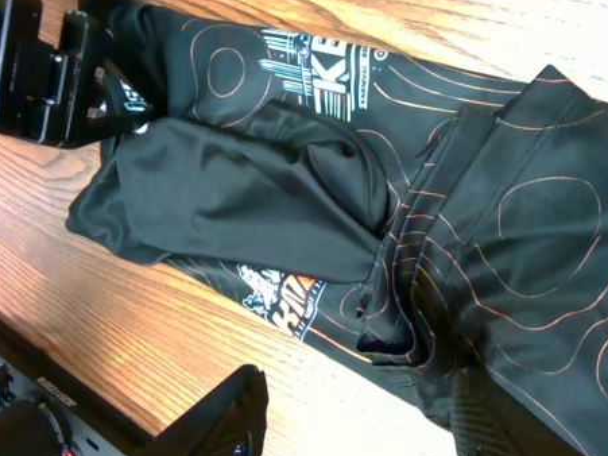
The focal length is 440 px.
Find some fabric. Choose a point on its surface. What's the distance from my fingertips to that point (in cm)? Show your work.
Where the fingertips would meet: at (356, 389), depth: about 9.5 cm
Fabric: at (512, 230), depth: about 20.8 cm
Forward = object depth - fingertip depth = 20.8 - 9.5 = 11.3 cm
Right of the fingertips: about 7.4 cm
Down from the fingertips: about -3.4 cm
Total distance = sqrt(forward^2 + right^2 + down^2) = sqrt(11.3^2 + 7.4^2 + (-3.4)^2) = 13.9 cm
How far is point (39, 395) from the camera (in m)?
0.379
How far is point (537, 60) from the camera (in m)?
0.200
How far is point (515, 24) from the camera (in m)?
0.201
